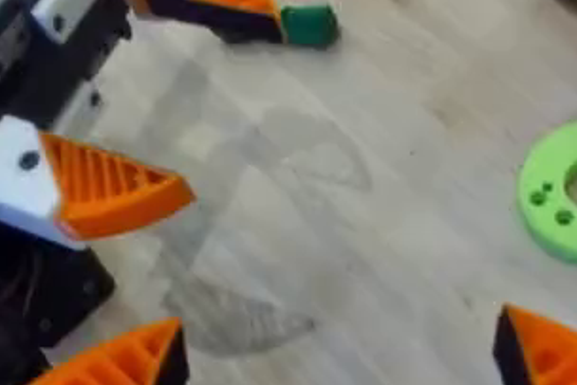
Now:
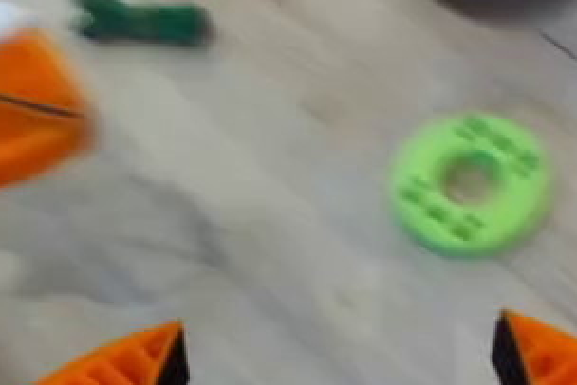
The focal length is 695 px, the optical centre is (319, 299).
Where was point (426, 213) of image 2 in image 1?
[552, 217]
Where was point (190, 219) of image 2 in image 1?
[317, 215]
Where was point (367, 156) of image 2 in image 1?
[492, 159]
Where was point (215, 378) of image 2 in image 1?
[336, 366]
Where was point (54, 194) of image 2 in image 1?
[191, 189]
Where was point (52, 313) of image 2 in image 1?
[185, 299]
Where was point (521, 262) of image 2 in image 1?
out of view
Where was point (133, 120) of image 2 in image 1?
[266, 122]
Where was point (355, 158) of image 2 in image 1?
[480, 161]
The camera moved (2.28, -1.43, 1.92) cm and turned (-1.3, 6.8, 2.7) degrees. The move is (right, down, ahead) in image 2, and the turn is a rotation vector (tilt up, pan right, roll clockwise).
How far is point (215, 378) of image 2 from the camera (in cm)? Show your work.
Same point in image 1: (336, 366)
Lens distortion: small
Without the rotation = (336, 366) rotated by (1.3, -6.8, -2.7) degrees = (256, 351)
Shift in x = 256 - 215 = 41 px
Pixels from centre = 256 - 319 = -63 px
Depth = (focal length * move right - pixels from centre * move ahead) / shift = (695 * 2.28 - (-63) * 1.92) / 41 = (1584.6 - (-120.96)) / 41 = 1705.56 / 41 = 41.6 cm
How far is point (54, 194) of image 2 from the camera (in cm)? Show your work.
Same point in image 1: (191, 189)
Lens distortion: small
Without the rotation = (191, 189) rotated by (1.3, -6.8, -2.7) degrees = (97, 178)
Shift in x = 97 - 54 = 43 px
Pixels from centre = 97 - 319 = -222 px
Depth = (focal length * move right - pixels from centre * move ahead) / shift = (695 * 2.28 - (-222) * 1.92) / 43 = (1584.6 - (-426.24)) / 43 = 2010.84 / 43 = 46.8 cm
